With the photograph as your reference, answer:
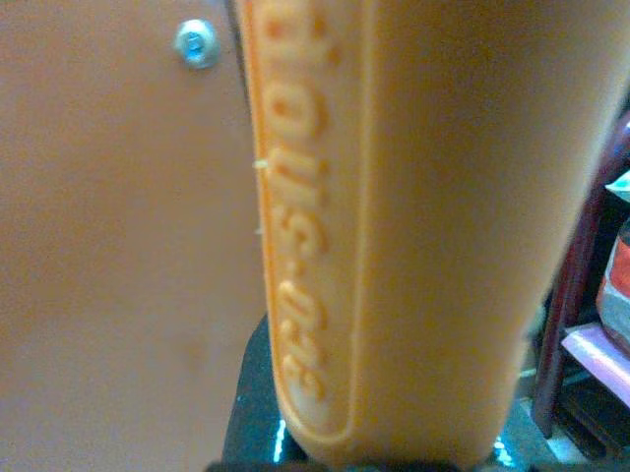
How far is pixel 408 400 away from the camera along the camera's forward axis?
0.062 meters

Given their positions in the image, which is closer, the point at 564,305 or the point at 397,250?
the point at 397,250

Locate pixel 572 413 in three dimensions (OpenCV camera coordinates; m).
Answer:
(0.557, 0.394, 0.877)

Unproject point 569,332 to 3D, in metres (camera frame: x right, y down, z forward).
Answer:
(0.478, 0.188, 0.763)

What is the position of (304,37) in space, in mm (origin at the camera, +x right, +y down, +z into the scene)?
(-2, -22, 45)

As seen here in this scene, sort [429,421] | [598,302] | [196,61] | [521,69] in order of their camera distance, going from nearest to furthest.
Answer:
1. [521,69]
2. [429,421]
3. [196,61]
4. [598,302]

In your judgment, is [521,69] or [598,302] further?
[598,302]

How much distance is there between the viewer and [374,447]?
6.6 centimetres

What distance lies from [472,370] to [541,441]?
22mm

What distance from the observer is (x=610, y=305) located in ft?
2.249

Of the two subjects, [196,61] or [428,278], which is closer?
[428,278]

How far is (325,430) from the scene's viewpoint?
6.8 cm

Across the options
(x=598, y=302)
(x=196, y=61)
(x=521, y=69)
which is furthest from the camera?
(x=598, y=302)

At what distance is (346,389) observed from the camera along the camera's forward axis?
63 mm

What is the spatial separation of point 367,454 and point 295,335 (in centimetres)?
2.4

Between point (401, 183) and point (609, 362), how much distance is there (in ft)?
2.751

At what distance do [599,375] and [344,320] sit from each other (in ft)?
2.704

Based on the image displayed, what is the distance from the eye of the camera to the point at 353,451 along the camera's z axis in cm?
6.7

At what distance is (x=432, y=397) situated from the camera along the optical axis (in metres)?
0.061

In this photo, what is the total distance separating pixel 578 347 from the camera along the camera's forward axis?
2.418ft

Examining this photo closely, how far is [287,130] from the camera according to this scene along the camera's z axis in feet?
0.169

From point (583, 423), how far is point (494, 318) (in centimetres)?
105.1
